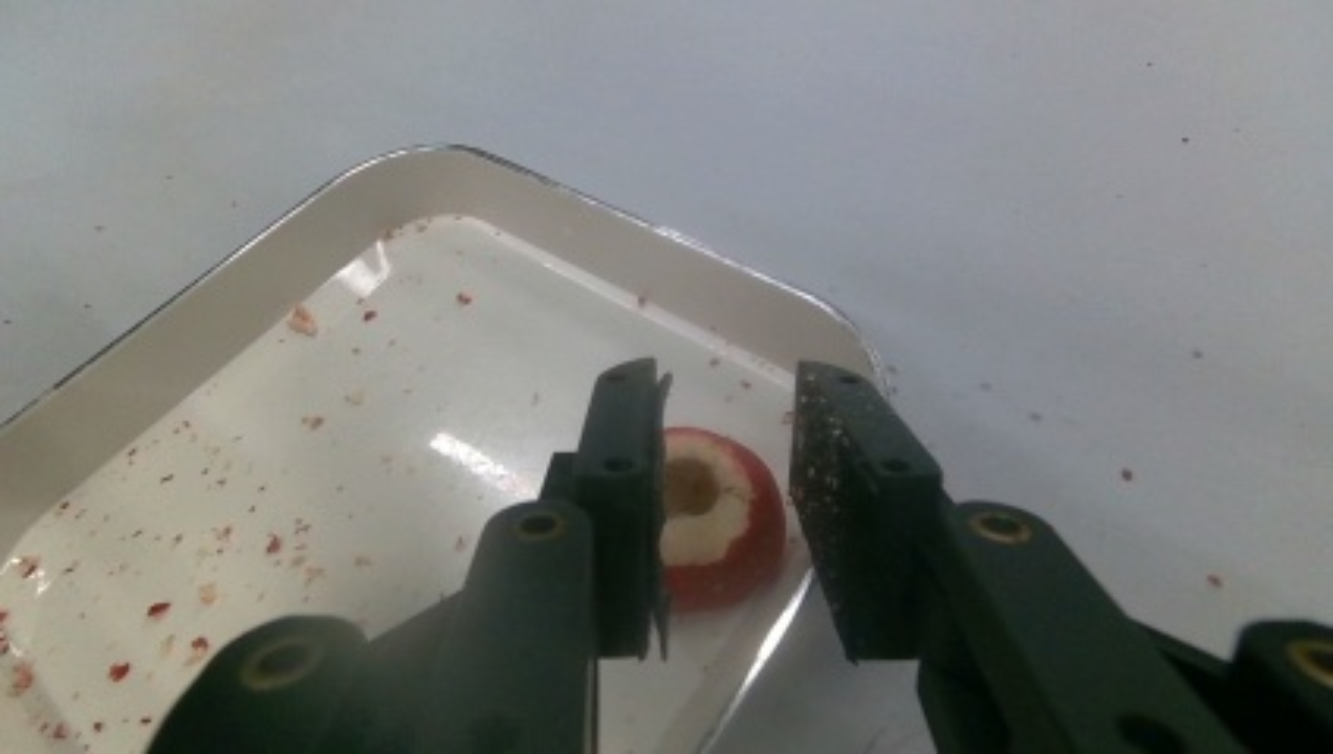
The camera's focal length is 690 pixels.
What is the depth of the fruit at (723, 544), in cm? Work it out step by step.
Physical size ≈ 2.6 cm
Edge pixels: (723, 438), (723, 604)
Apparent size = 604 - 438 = 166 px
Depth = focal length * physical size / apparent size = 690 * 2.6 / 166 = 10.8 cm
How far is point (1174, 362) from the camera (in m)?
0.133
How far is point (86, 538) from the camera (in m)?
0.140
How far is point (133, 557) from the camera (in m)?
0.136
